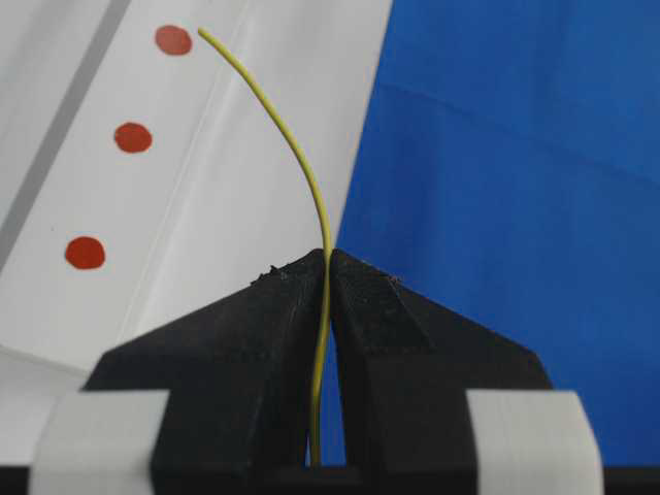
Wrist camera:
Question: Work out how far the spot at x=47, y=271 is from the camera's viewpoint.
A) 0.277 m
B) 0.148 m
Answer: A

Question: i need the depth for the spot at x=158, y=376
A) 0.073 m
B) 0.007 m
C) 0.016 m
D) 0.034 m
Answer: A

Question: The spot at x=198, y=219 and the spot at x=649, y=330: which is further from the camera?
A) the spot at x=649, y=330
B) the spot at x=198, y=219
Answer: A

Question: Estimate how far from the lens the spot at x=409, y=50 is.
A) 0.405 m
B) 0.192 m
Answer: A

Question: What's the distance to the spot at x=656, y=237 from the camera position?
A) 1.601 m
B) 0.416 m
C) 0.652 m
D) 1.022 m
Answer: B

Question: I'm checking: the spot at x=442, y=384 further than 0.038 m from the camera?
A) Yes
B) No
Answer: A

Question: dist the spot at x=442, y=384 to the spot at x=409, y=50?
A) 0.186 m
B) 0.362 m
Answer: B

